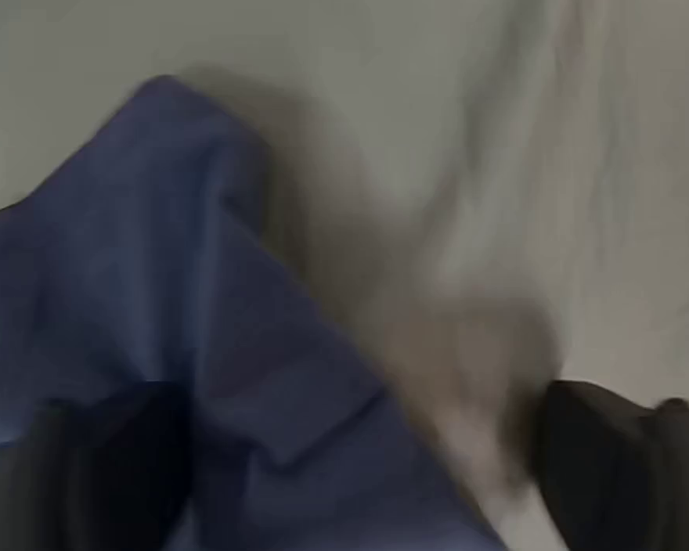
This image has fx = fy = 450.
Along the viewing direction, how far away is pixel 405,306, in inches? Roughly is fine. I'd say 4 in.
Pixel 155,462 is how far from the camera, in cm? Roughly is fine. Close to 9 cm.
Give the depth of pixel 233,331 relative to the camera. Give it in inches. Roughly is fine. Depth: 4 in.
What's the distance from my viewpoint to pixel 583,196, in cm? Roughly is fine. Around 12 cm.
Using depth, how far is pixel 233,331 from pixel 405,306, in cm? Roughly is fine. Around 4 cm, point to point.
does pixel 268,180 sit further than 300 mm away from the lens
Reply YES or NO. NO
